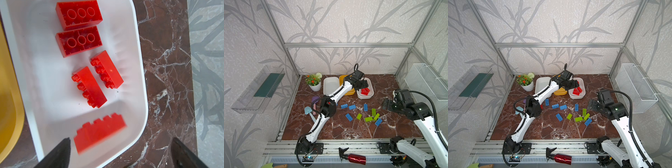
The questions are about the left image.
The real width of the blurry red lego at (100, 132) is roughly 3.2 centimeters.
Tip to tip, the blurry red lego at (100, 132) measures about 8.4 centimeters.
